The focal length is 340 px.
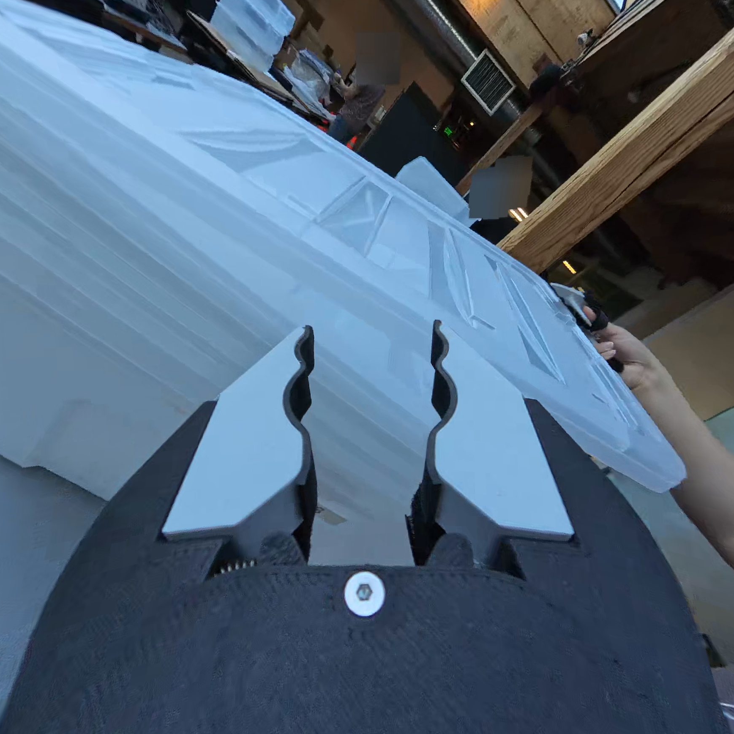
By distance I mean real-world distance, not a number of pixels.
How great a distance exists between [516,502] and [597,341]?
0.55 metres

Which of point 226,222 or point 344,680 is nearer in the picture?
point 344,680

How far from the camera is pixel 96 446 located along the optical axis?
0.28m

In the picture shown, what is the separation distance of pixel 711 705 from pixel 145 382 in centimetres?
27.5

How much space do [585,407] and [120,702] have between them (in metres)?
0.21

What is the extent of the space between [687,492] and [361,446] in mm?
557

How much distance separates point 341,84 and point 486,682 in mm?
5927

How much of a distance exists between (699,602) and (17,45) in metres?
2.23

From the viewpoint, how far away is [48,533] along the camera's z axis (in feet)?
1.29

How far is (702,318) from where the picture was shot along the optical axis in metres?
4.31

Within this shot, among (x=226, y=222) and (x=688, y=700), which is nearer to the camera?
(x=688, y=700)

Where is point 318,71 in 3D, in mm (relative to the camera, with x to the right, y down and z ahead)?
(-614, -3829, 4289)

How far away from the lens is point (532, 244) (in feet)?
4.34

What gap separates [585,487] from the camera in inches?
2.71

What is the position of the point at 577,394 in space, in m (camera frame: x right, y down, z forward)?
(0.125, 0.015, 0.199)

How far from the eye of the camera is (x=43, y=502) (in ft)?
1.34

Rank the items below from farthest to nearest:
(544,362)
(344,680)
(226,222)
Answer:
(544,362) > (226,222) > (344,680)

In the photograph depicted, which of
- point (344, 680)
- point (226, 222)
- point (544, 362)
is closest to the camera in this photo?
point (344, 680)

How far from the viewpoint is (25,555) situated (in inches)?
14.72

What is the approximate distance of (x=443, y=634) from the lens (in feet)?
0.15

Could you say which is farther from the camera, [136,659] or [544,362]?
[544,362]

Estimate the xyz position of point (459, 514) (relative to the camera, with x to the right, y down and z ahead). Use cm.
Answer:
(1.9, 2.9, 6.8)

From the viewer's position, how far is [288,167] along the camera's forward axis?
0.30m
